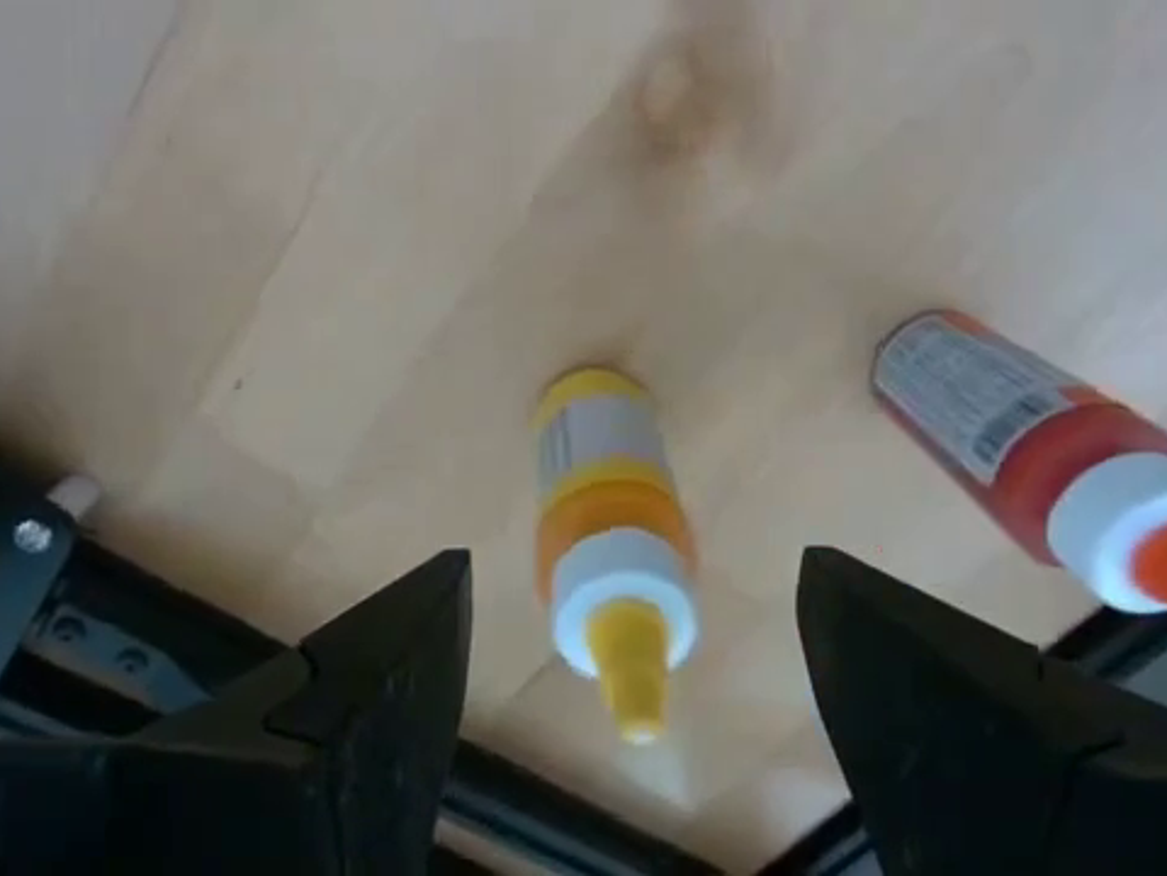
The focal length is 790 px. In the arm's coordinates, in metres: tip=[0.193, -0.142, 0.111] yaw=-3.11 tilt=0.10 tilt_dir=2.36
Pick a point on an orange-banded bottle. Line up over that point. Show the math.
Orange-banded bottle: pixel (616, 543)
Spot straight below the gripper: (546, 337)
Error right in the image: about 0.007 m
Error up in the image: about -0.014 m
Image right, in the arm's axes = (cos(yaw), sin(yaw)) = (cos(-3.11), sin(-3.11)) = (-1.000, -0.032)
Image up, in the arm's axes = (-sin(yaw), cos(yaw)) = (0.032, -1.000)
Move = error right * image right + error up * image up = 0.007 * (-1.000, -0.032) + (-0.014) * (0.032, -1.000) = (-0.007, 0.014) m
New position = tip + move = (0.193, -0.142) + (-0.007, 0.014) = (0.186, -0.128) m
Distance to move = sqrt((-0.007)^2 + 0.014^2) = 0.016 m
Lined up already (within 0.02 m)? 0.016 < 0.02, so yes
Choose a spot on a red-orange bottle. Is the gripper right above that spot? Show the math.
Red-orange bottle: pixel (1058, 458)
Spot straight below the gripper: (546, 337)
Error right in the image: about 0.095 m
Error up in the image: about -0.003 m
Image right, in the arm's axes = (cos(yaw), sin(yaw)) = (cos(-3.11), sin(-3.11)) = (-1.000, -0.032)
Image up, in the arm's axes = (-sin(yaw), cos(yaw)) = (0.032, -1.000)
Move = error right * image right + error up * image up = 0.095 * (-1.000, -0.032) + (-0.003) * (0.032, -1.000) = (-0.095, 0.000) m
New position = tip + move = (0.193, -0.142) + (-0.095, 0.000) = (0.098, -0.142) m
Distance to move = sqrt((-0.095)^2 + 0.000^2) = 0.095 m
Lined up (within 0.02 m)? 0.095 >= 0.02, so no
